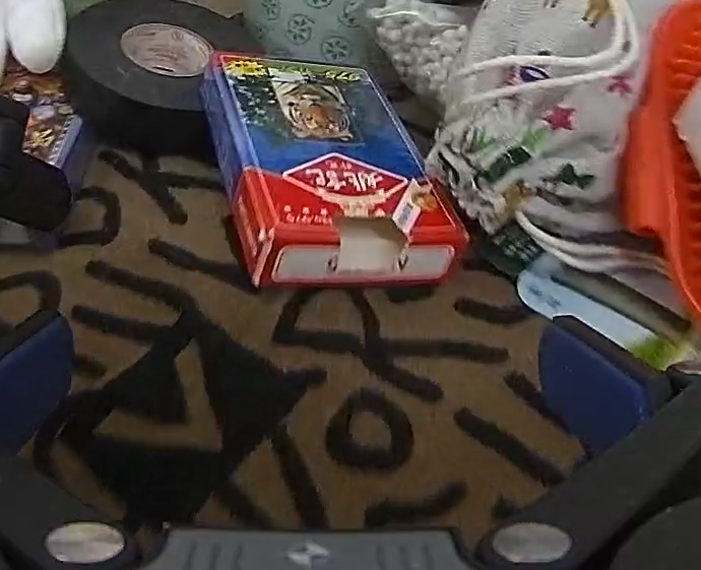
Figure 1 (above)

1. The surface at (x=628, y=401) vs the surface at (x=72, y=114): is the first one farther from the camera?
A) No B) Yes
A
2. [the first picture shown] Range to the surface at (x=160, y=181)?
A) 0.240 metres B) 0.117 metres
A
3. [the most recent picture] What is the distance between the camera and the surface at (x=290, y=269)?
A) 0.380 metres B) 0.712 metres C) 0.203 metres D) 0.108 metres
C
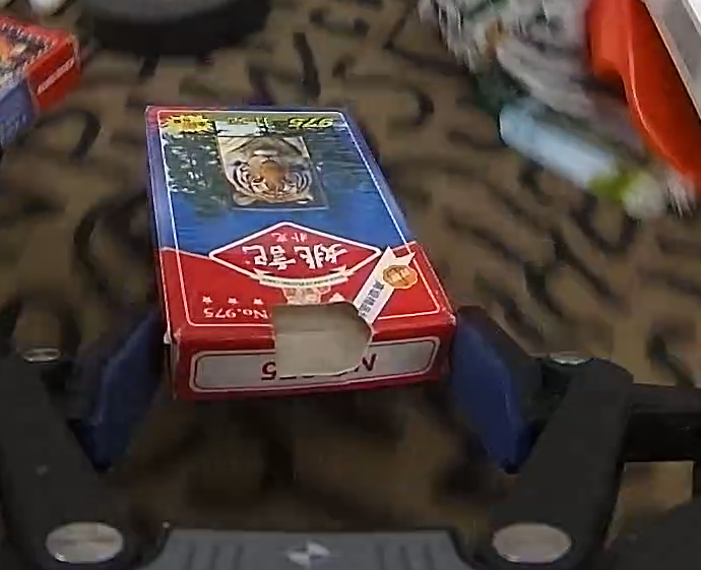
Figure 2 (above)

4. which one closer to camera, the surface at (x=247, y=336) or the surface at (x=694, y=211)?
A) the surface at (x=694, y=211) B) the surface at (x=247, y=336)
B
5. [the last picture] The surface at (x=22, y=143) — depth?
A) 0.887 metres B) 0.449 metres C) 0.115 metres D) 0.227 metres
D
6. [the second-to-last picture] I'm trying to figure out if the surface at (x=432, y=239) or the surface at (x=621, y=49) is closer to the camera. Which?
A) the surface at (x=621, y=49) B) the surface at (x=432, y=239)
A
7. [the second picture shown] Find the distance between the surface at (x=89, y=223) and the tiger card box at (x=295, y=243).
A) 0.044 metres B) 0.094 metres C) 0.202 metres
B
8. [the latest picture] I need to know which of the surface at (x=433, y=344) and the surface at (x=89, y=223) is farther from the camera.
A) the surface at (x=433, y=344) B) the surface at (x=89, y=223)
B
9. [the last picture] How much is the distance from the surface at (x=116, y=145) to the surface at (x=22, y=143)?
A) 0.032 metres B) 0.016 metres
A
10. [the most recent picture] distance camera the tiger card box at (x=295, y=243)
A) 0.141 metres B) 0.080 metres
A
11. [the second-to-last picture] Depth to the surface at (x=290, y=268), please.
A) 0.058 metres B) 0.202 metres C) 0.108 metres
B
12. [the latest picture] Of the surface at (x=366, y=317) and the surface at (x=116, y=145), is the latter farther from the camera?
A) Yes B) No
A
